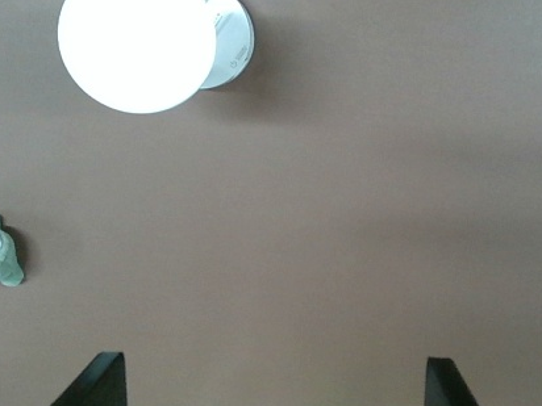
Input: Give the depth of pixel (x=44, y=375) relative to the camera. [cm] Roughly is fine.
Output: Around 74 centimeters.
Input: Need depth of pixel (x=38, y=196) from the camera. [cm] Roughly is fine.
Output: Around 67 centimeters.
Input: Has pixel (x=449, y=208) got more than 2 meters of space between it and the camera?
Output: No.
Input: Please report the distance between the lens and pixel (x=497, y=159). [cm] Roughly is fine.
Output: Around 61 centimeters.
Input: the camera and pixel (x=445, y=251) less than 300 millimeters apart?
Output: No.
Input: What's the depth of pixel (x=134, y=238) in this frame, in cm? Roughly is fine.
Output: Around 68 centimeters.
